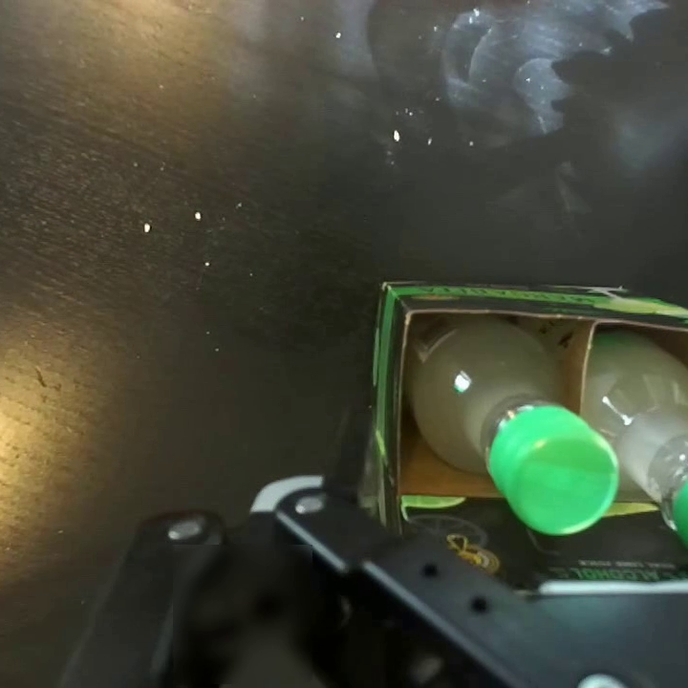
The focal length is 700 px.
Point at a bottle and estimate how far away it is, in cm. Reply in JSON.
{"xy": [498, 431], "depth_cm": 18.0}
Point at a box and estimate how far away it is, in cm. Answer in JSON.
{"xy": [430, 498], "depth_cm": 20.4}
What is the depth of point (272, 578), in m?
0.11
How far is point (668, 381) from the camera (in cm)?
21.2
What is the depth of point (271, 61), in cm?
28.3
